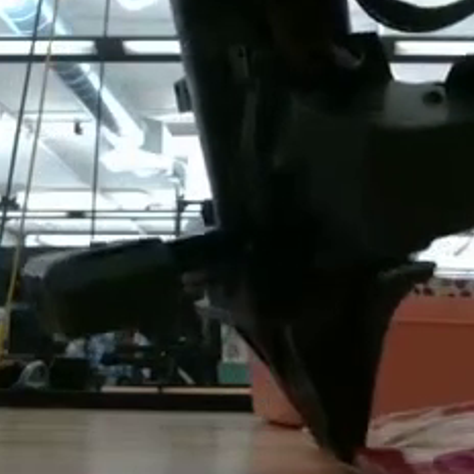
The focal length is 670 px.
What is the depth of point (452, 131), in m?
0.158
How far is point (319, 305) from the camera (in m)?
0.208
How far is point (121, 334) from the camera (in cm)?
17.3
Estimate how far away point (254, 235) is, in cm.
22.0
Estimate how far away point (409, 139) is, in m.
0.153
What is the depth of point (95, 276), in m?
0.169
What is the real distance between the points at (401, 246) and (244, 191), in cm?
6.6
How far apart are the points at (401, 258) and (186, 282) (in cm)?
9.1
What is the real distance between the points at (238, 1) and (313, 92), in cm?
3.7
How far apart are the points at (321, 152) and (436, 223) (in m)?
0.035
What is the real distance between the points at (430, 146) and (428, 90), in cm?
4.3
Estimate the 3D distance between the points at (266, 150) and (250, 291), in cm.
4.3
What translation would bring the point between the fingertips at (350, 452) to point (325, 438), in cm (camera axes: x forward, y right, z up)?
-0.2, -0.9, 0.6
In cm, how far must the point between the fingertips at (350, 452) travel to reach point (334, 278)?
6.7
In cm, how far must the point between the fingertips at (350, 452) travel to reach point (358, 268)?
7.1
